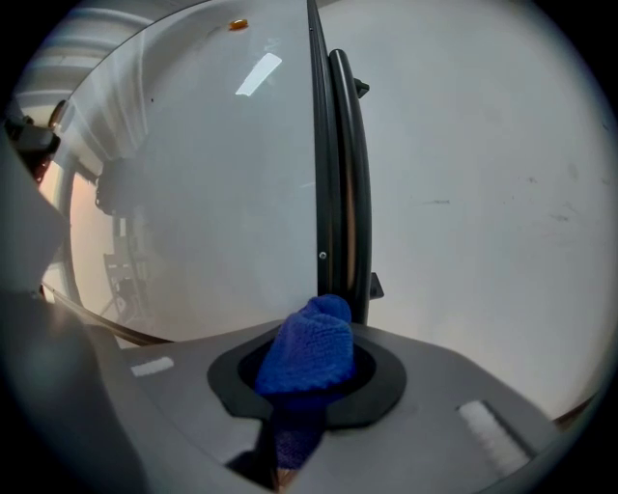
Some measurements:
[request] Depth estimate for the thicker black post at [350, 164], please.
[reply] About 11.3 centimetres
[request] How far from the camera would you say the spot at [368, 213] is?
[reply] About 11.1 centimetres
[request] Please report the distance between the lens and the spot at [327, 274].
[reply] About 11.6 centimetres
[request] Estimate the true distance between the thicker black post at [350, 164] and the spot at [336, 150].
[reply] About 1.8 centimetres
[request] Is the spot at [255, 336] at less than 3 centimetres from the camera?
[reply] No
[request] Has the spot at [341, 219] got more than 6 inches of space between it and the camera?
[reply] No
